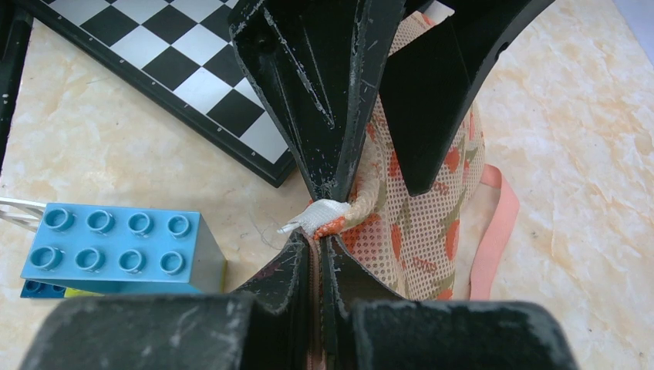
Which side of the pink strap at pixel (x=503, y=221) do I put my fingers on to slide it farther from the gripper, right or left, in the camera view?
=> left
If the pink strap at pixel (x=503, y=221) were knocked straight sideways toward the closer of the photo's left and right edges, which edge would it head for, left or right?
=> right
